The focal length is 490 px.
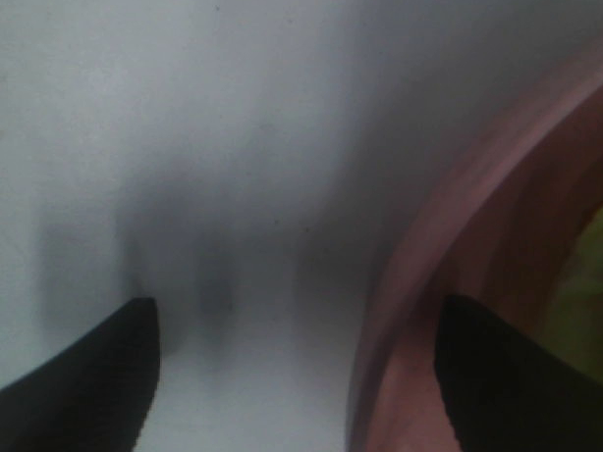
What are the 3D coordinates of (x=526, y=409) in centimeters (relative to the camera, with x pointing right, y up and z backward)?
(3.7, -3.0, -8.3)

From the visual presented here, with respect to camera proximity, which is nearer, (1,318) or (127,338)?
(127,338)

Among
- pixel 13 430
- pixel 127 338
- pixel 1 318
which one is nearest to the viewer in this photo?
pixel 13 430

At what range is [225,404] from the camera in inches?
5.30

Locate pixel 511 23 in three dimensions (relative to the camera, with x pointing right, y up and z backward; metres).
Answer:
(0.047, 0.046, -0.110)

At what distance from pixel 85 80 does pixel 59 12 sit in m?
0.014

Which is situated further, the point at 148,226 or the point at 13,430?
the point at 148,226

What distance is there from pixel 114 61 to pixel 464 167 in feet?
0.271

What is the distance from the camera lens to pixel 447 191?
11.8 centimetres

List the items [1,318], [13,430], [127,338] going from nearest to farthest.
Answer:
1. [13,430]
2. [127,338]
3. [1,318]

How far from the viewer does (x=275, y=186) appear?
0.116 metres

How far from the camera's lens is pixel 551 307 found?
11.4cm

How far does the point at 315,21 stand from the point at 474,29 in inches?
1.43

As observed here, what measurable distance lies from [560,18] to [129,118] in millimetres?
100

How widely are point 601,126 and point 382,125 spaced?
0.155 ft

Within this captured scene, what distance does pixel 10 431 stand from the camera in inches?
2.60

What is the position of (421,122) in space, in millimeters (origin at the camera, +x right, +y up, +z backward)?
(28, 25, -115)

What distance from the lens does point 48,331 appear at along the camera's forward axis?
0.399ft

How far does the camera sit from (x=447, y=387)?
0.117 m

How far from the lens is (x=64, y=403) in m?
0.075

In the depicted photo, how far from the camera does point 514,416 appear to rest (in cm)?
8.7

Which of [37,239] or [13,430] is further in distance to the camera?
[37,239]

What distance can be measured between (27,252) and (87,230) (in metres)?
0.015
